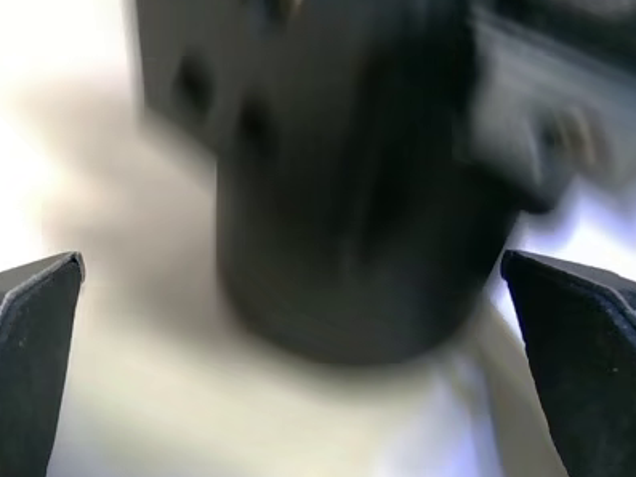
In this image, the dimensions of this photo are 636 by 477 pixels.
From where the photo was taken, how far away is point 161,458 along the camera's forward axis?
88 mm

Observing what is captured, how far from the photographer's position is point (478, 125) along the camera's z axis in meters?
0.068

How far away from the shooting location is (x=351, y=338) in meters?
0.097

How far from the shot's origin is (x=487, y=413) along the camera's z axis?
0.101 metres

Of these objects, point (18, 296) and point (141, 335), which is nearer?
point (18, 296)

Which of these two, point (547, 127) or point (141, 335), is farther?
point (141, 335)

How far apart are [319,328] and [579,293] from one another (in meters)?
0.036

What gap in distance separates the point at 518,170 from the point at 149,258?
66mm

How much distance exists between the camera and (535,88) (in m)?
0.063

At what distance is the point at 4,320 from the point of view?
6.7 cm

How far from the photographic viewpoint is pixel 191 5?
6.5cm

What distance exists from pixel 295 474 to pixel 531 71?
0.062 m

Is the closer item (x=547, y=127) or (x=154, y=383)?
(x=547, y=127)

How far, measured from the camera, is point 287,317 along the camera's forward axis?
3.80 inches

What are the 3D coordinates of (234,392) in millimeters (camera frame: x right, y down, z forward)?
(-13, 24, 97)

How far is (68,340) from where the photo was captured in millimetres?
84

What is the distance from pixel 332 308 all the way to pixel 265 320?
0.045 feet

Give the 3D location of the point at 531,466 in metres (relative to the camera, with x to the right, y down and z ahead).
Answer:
(0.031, 0.033, 0.096)

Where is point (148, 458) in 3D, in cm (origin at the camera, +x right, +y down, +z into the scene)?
(-2.4, 3.1, 8.7)

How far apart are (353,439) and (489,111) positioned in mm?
53

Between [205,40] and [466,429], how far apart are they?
0.069m
